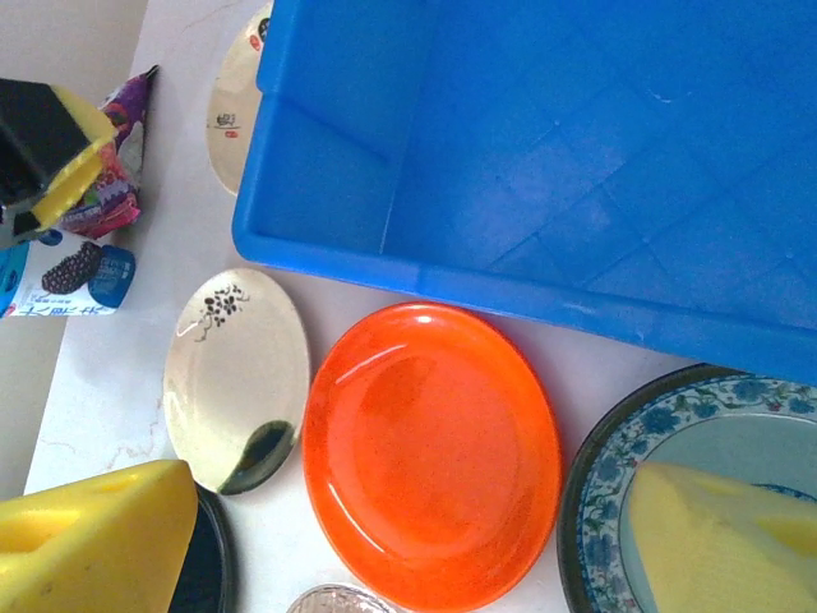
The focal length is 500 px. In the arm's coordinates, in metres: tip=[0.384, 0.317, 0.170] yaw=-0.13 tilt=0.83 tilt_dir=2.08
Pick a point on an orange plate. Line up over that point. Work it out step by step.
Orange plate: at (432, 460)
Going straight down, the gripper lands at: (589, 435)
Gap right in the picture: about -0.082 m
Gap up in the picture: about -0.017 m
Picture right, in the arm's axes = (cos(yaw), sin(yaw)) = (cos(-0.13), sin(-0.13)) = (0.992, -0.130)
Picture up, in the arm's axes = (-sin(yaw), cos(yaw)) = (0.130, 0.992)
Move = gap right * picture right + gap up * picture up = -0.082 * (0.992, -0.130) + (-0.017) * (0.130, 0.992) = (-0.084, -0.006) m
Target = tip + move = (0.384, 0.317) + (-0.084, -0.006) = (0.300, 0.311) m
Distance to move = sqrt((-0.084)^2 + (-0.006)^2) = 0.084 m
Lined up before the move (within 0.02 m)? 0.084 >= 0.02, so no
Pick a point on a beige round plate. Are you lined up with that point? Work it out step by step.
Beige round plate: at (236, 96)
Going straight down, the gripper lands at: (589, 435)
Gap right in the picture: about -0.254 m
Gap up in the picture: about 0.242 m
Picture right, in the arm's axes = (cos(yaw), sin(yaw)) = (cos(-0.13), sin(-0.13)) = (0.992, -0.130)
Picture up, in the arm's axes = (-sin(yaw), cos(yaw)) = (0.130, 0.992)
Move = gap right * picture right + gap up * picture up = -0.254 * (0.992, -0.130) + 0.242 * (0.130, 0.992) = (-0.221, 0.273) m
Target = tip + move = (0.384, 0.317) + (-0.221, 0.273) = (0.163, 0.590) m
Distance to move = sqrt((-0.221)^2 + 0.273^2) = 0.351 m
Lined up (within 0.02 m)? 0.351 >= 0.02, so no
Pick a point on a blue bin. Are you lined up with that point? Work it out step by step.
Blue bin: at (585, 165)
Going straight down, the gripper lands at: (589, 435)
Gap right in the picture: about 0.002 m
Gap up in the picture: about 0.121 m
Picture right, in the arm's axes = (cos(yaw), sin(yaw)) = (cos(-0.13), sin(-0.13)) = (0.992, -0.130)
Picture up, in the arm's axes = (-sin(yaw), cos(yaw)) = (0.130, 0.992)
Move = gap right * picture right + gap up * picture up = 0.002 * (0.992, -0.130) + 0.121 * (0.130, 0.992) = (0.018, 0.120) m
Target = tip + move = (0.384, 0.317) + (0.018, 0.120) = (0.402, 0.437) m
Distance to move = sqrt(0.018^2 + 0.120^2) = 0.121 m
Lined up (within 0.02 m)? 0.121 >= 0.02, so no
